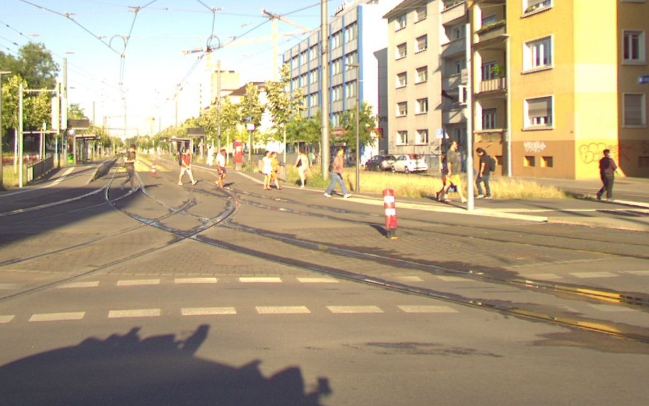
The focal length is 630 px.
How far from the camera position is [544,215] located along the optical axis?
53.4ft

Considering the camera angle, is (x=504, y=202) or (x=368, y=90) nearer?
(x=504, y=202)

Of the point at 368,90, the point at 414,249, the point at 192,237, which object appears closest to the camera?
the point at 414,249

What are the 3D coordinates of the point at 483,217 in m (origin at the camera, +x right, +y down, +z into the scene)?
(3.51, 0.29, 15.39)

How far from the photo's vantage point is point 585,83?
3663cm

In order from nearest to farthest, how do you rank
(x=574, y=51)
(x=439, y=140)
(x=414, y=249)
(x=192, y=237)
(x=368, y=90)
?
(x=414, y=249)
(x=192, y=237)
(x=574, y=51)
(x=439, y=140)
(x=368, y=90)

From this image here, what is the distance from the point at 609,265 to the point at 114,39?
54.9 ft

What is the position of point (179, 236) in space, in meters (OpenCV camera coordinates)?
(-2.73, 0.62, 11.81)

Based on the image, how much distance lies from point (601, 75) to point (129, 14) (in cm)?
2857

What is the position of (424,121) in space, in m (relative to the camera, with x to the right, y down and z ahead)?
(8.70, -7.10, 58.71)

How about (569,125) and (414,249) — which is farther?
(569,125)

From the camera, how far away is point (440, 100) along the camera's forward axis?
2197 inches

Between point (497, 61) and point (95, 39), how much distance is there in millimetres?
34269

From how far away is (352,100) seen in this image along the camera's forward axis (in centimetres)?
7534

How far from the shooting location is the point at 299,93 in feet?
115

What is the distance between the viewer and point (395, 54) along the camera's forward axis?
63.9m

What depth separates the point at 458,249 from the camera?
1061 cm

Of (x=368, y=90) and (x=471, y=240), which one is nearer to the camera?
(x=471, y=240)

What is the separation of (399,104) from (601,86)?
27763mm

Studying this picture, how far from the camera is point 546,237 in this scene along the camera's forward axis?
12457 millimetres

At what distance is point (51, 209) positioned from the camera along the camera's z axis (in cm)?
1702

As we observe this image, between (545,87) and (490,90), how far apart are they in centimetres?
587

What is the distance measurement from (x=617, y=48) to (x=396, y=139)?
2891cm
